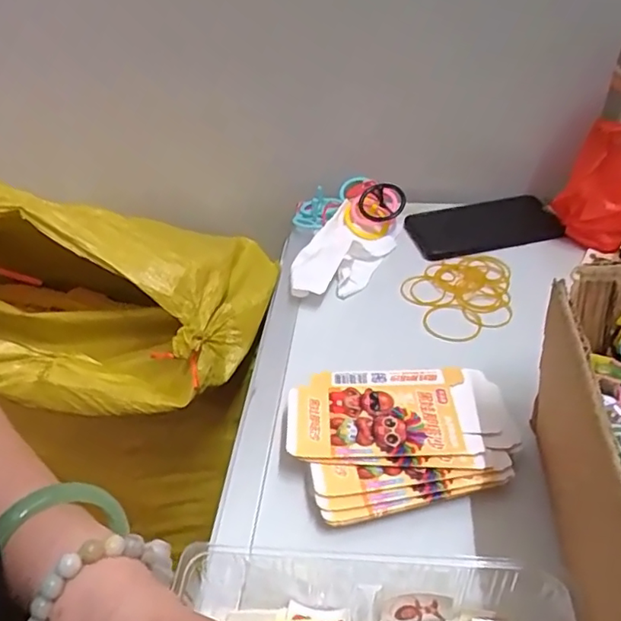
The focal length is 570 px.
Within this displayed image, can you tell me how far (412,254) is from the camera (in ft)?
1.94

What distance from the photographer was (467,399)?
0.42 meters

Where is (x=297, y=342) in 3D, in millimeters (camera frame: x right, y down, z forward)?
(-12, 30, 519)

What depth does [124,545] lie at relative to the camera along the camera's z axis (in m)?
0.24

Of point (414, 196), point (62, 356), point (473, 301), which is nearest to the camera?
point (473, 301)

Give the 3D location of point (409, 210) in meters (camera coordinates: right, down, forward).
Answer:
(0.114, -0.116, 0.661)

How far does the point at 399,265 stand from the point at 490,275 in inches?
3.52

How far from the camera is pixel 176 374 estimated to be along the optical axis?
1.970ft

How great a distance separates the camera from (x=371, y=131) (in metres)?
0.57

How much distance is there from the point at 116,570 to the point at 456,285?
1.367ft

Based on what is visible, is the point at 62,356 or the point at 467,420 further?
the point at 62,356

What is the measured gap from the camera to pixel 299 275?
558 mm

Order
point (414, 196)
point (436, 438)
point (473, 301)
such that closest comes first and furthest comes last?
point (436, 438), point (473, 301), point (414, 196)

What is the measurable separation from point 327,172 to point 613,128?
311 millimetres

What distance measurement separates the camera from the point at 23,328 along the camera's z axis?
68.1 cm

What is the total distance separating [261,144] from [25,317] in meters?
0.35

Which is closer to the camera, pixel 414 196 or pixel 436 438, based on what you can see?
pixel 436 438

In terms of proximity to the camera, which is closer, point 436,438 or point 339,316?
point 436,438

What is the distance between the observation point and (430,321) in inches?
20.56

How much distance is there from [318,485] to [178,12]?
1.441ft

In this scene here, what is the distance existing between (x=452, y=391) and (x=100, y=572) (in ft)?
0.91

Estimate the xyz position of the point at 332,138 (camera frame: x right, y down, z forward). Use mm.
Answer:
(24, -187, 619)

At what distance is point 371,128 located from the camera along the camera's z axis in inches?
22.33
